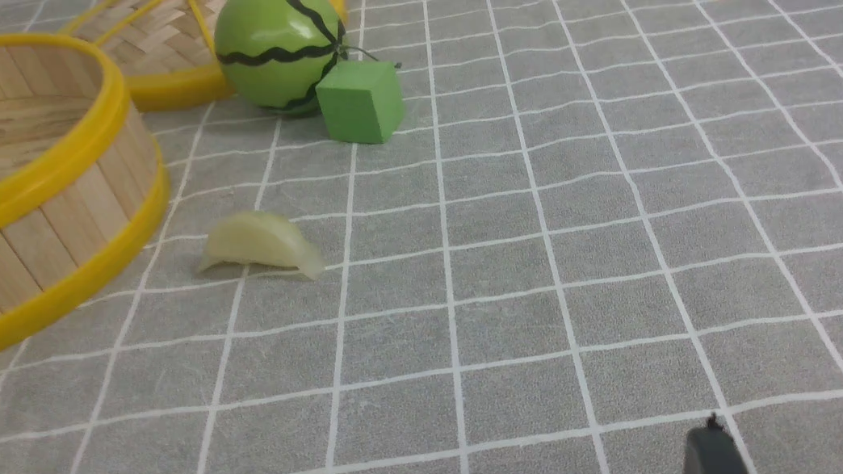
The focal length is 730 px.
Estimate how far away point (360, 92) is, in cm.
41.7
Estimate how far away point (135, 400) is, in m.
0.310
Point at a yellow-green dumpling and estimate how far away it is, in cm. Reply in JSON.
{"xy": [262, 244], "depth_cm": 35.4}
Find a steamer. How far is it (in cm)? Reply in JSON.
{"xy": [61, 211], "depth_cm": 34.0}
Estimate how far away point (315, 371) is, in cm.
31.4
